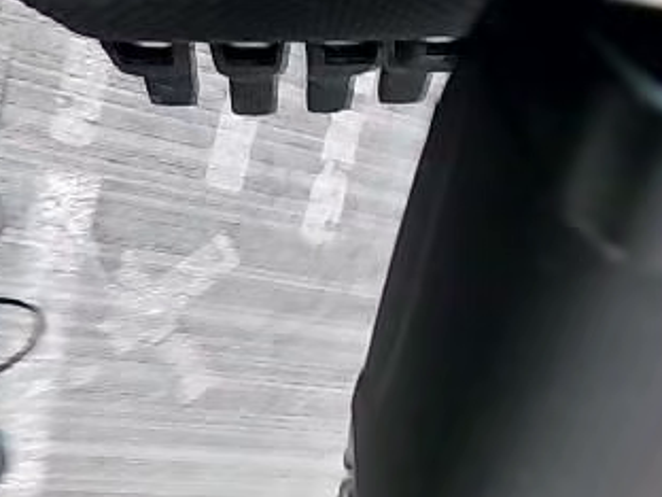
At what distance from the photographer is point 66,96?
0.59 metres

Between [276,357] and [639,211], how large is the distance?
2.380ft

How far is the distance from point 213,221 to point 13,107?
0.764 feet

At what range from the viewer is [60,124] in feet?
1.96

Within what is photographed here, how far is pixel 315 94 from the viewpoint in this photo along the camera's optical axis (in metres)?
0.13

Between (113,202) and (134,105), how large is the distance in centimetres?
10.3

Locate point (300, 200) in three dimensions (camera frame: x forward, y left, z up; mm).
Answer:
(736, 37, 57)

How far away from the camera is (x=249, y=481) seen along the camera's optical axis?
30.06 inches

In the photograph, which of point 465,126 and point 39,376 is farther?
point 39,376

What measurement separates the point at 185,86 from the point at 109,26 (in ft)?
0.19

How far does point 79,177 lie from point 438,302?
0.62 metres

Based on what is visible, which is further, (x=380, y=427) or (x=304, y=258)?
(x=304, y=258)

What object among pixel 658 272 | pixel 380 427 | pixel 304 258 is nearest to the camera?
pixel 658 272

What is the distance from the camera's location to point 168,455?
708 mm

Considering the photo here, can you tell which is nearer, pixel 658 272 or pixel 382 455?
pixel 658 272

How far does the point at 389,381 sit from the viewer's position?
0.07 m

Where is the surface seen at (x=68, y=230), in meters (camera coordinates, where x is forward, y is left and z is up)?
(0.615, 0.266, 0.018)

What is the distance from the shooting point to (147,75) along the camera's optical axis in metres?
0.12

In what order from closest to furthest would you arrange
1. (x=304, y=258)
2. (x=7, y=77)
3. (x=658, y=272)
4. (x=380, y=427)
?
(x=658, y=272)
(x=380, y=427)
(x=7, y=77)
(x=304, y=258)

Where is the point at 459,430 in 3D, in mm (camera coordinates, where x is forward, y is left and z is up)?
(59, -11, -16)

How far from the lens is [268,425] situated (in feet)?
2.51

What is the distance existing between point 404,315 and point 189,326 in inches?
25.81

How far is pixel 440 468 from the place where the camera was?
61mm
